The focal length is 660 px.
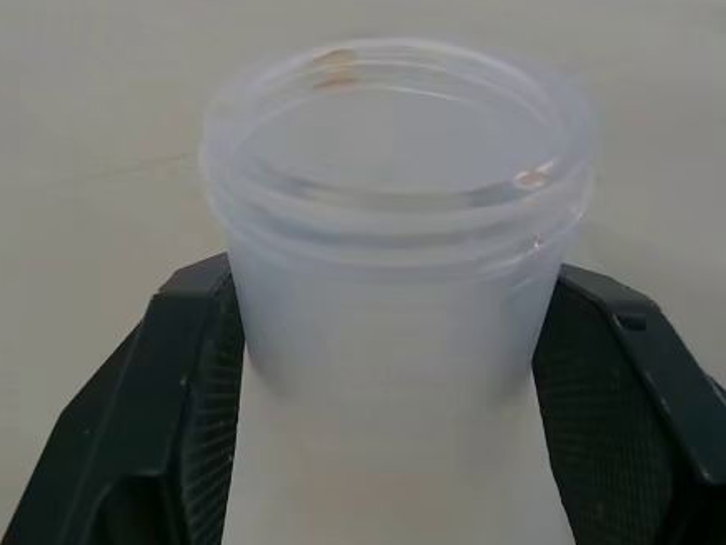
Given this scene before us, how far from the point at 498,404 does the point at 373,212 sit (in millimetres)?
34

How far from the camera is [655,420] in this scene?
64 millimetres

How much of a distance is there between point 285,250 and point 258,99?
0.082 feet

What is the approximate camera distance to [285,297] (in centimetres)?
7.7

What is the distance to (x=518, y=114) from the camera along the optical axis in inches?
3.46

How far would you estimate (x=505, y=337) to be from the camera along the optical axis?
0.081 metres

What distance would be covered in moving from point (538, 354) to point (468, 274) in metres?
0.021

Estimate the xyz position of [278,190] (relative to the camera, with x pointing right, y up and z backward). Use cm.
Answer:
(-0.9, 0.9, -7.3)

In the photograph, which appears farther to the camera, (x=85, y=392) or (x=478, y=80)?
(x=478, y=80)

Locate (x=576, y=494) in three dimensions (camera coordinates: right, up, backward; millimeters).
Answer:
(25, -26, -78)

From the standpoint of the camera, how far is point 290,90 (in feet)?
0.290

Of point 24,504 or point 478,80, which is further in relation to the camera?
point 478,80

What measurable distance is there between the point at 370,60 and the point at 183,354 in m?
0.050

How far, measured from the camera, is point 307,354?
8.0 centimetres

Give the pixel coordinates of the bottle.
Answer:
[397,192]

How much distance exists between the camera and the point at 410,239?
71mm

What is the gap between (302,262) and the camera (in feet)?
0.242
